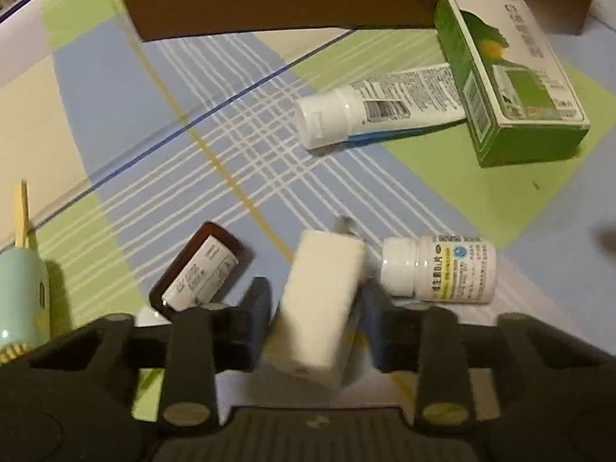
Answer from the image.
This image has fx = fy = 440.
Measured along its longest side, the white adapter at (x=314, y=327) is about 52 mm.
In this photo, of the green carton at (x=521, y=104) and the white tube at (x=389, y=104), the one closer to the camera is the green carton.
The real-world width of the white adapter at (x=314, y=327) is close to 24 mm.
